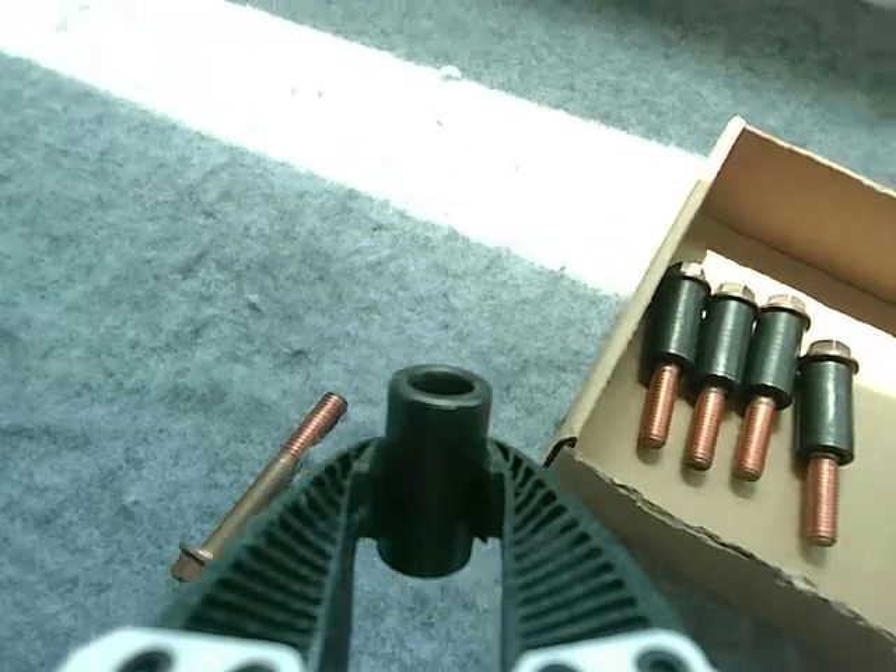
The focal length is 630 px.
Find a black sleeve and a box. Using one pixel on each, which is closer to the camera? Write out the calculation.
Black sleeve: pixel (436, 464), depth ≈ 10.9 cm
Box: pixel (784, 184), depth ≈ 25.1 cm
Compare the depths: 10.9 < 25.1
Closer to the camera: black sleeve
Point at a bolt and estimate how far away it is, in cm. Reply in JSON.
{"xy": [262, 485], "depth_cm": 20.2}
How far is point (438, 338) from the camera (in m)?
0.243
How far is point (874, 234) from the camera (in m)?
0.249
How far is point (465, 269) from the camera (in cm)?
26.0
